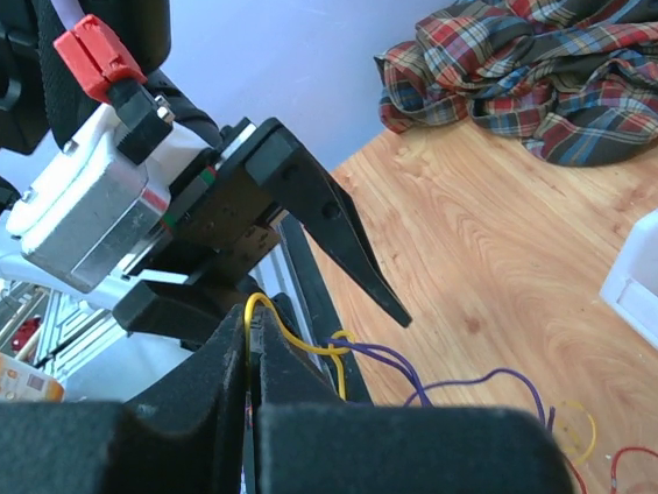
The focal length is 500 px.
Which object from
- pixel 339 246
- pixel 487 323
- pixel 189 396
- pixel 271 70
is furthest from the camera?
pixel 271 70

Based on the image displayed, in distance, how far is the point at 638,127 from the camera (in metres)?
0.458

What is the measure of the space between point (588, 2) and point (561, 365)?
0.359 meters

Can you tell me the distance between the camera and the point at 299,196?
203 mm

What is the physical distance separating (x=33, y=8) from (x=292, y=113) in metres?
0.527

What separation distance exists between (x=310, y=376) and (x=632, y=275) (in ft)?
1.141

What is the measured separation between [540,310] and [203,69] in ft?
1.606

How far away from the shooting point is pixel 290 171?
19.6 centimetres

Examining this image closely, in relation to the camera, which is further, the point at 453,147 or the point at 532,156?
the point at 453,147

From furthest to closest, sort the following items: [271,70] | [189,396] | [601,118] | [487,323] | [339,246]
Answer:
[271,70], [601,118], [487,323], [339,246], [189,396]

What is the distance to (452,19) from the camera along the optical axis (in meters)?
0.585

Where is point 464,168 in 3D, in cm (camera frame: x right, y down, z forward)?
(15.0, -8.9, 58.5)

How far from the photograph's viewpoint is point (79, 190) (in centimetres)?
13.2

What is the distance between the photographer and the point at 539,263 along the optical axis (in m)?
0.464

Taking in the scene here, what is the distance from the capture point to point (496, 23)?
56.0cm

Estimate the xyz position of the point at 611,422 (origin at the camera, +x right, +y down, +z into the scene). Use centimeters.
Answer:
(19.3, 12.1, 36.4)

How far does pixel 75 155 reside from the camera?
0.134 m

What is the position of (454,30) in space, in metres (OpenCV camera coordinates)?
(0.137, -0.239, 0.573)

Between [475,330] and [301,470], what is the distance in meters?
0.453

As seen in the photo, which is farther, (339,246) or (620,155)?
(620,155)

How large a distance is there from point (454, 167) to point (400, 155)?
3.63 inches

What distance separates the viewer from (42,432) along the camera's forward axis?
0.101 feet

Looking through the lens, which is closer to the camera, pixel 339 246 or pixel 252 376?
pixel 252 376
